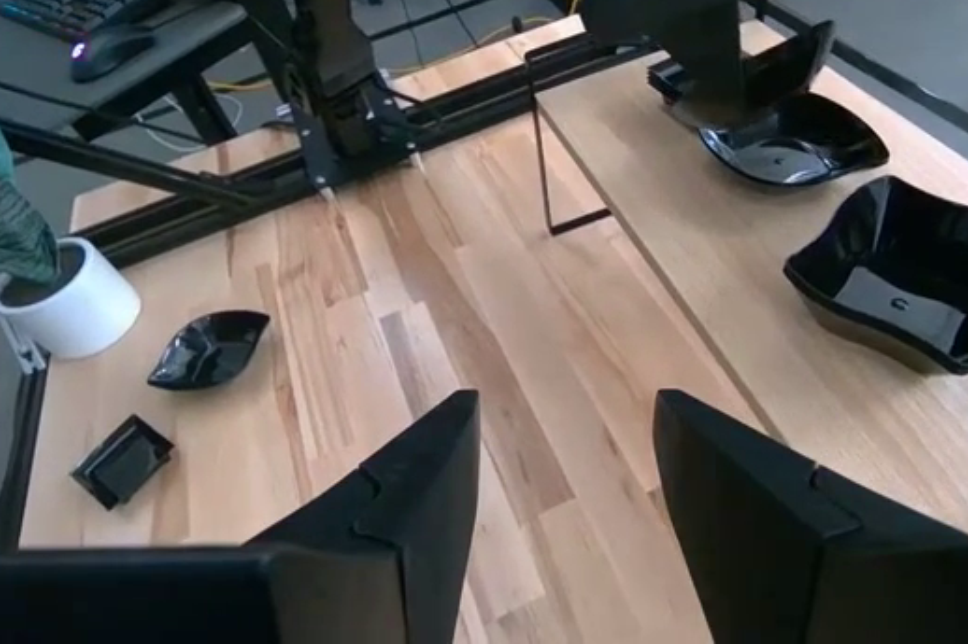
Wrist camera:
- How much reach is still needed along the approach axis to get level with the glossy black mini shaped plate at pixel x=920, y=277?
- 187 mm.
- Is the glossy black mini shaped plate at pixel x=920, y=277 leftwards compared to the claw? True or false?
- False.
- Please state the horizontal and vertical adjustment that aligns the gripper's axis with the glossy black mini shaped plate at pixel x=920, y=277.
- Right by 187 mm and down by 34 mm.
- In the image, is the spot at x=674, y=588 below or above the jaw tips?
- Below.
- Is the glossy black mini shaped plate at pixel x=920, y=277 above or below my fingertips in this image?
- Above.
